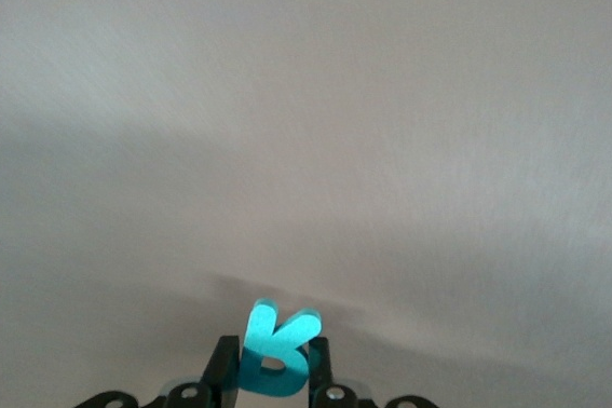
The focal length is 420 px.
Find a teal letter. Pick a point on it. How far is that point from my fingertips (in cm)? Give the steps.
Where the fingertips would meet: at (272, 374), depth ≈ 16.4 cm
Teal letter: at (275, 347), depth ≈ 14.5 cm
Forward = object depth - fingertip depth = 14.5 - 16.4 = -1.9 cm
Right of the fingertips ≈ 0.2 cm
Down from the fingertips ≈ -1.7 cm
Straight-line distance = sqrt(forward^2 + right^2 + down^2) = sqrt((-1.9)^2 + 0.2^2 + (-1.7)^2) = 2.6 cm
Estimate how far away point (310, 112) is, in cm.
18.2
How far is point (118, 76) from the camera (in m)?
0.181
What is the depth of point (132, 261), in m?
0.189
